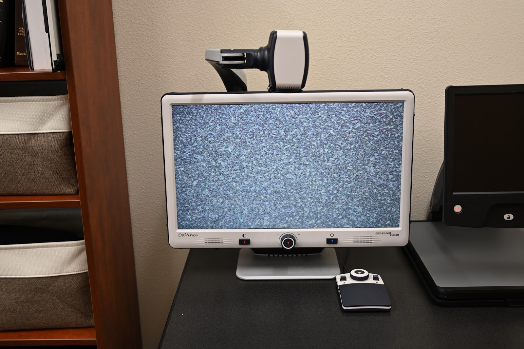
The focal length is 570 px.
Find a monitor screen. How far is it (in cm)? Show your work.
Pixel: (289, 166)
Edges: (175, 166), (402, 164)
Apparent size = sqrt((402 - 175)**2 + (166 - 164)**2) = 227 px
True size ~ 50.4 cm
Distance from the camera = focal length * true size / apparent size = 570 * 50.4 / 227 = 126.6 cm
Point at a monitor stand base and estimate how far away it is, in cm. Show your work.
Pixel: (288, 266)
Edges: (236, 267), (338, 265)
Apparent size = sqrt((338 - 236)**2 + (267 - 265)**2) = 102 px
True size ~ 24.4 cm
Distance from the camera = focal length * true size / apparent size = 570 * 24.4 / 102 = 136.4 cm
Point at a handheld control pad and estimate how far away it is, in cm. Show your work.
Pixel: (363, 292)
Edges: (335, 279), (391, 304)
Apparent size = sqrt((391 - 335)**2 + (304 - 279)**2) = 61 px
True size ~ 13.4 cm
Distance from the camera = focal length * true size / apparent size = 570 * 13.4 / 61 = 125.2 cm
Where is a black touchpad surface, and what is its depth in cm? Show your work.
Pixel: (364, 295)
Edges: (340, 293), (389, 296)
Apparent size = sqrt((389 - 340)**2 + (296 - 293)**2) = 49 px
True size ~ 10.6 cm
Distance from the camera = focal length * true size / apparent size = 570 * 10.6 / 49 = 123.3 cm
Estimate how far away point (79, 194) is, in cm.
132.1
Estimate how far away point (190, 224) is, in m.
1.298
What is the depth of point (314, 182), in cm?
127.1
